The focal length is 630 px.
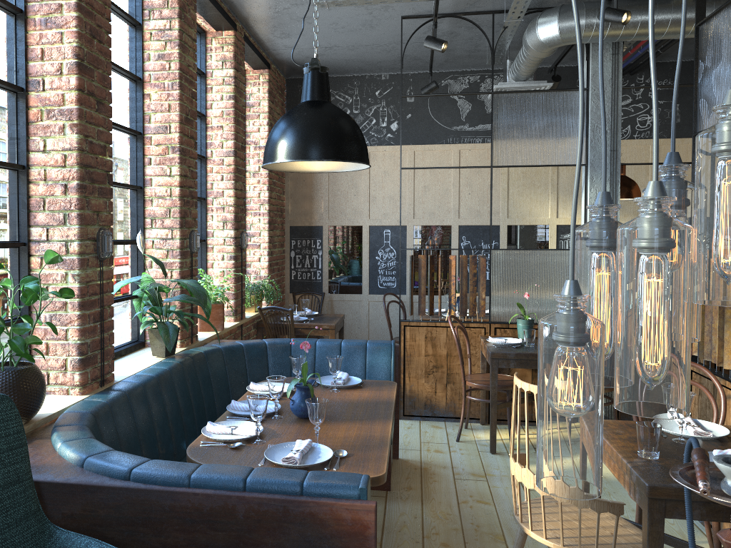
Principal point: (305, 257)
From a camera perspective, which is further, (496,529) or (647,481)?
(496,529)

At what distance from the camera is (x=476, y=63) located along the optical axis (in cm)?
652

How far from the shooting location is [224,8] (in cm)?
483

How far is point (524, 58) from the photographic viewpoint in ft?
16.8

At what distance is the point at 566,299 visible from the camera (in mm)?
780

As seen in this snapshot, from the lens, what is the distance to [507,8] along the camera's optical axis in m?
4.95

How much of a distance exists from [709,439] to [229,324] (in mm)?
3420

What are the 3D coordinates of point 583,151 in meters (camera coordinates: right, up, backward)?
(2.18, 0.84, -4.95)

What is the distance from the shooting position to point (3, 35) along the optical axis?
2.70m

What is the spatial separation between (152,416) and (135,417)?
0.57 ft

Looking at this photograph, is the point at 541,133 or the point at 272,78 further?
the point at 272,78

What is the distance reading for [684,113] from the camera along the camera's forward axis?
6417 millimetres

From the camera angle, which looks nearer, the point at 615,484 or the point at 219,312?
the point at 615,484

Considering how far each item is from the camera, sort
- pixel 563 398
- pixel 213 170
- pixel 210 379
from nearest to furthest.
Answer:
pixel 563 398
pixel 210 379
pixel 213 170

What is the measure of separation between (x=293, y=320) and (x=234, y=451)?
9.60ft

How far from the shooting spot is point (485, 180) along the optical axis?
6758mm

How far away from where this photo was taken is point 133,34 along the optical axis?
393cm

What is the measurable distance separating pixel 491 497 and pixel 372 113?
446 cm

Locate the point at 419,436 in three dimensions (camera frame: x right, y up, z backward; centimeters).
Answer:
(87, -136, -480)

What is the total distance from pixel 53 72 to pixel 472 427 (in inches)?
157

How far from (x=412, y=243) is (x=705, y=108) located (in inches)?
147

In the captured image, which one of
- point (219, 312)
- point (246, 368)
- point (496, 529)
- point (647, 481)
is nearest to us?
point (647, 481)

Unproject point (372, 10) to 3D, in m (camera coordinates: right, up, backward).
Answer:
(0.52, 1.96, -4.99)
